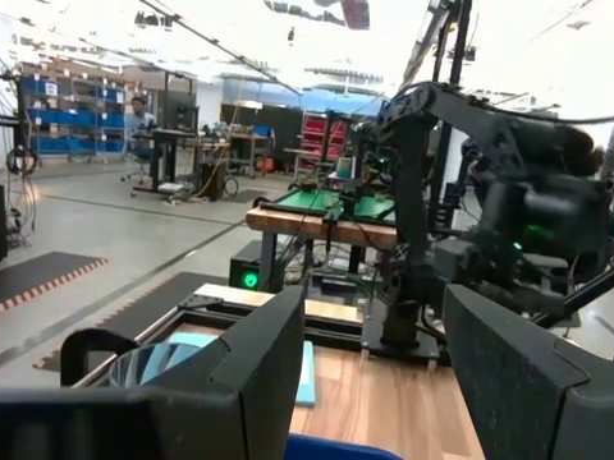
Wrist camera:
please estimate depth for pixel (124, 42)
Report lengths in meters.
Around 5.305 m.
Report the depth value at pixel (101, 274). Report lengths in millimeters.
The depth is 3007 mm.
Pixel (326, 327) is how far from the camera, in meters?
Roughly 0.716 m from the viewpoint.
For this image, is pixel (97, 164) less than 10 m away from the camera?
yes
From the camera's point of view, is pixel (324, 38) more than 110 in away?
yes
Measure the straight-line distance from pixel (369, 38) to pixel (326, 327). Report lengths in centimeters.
I get 487.8 cm.
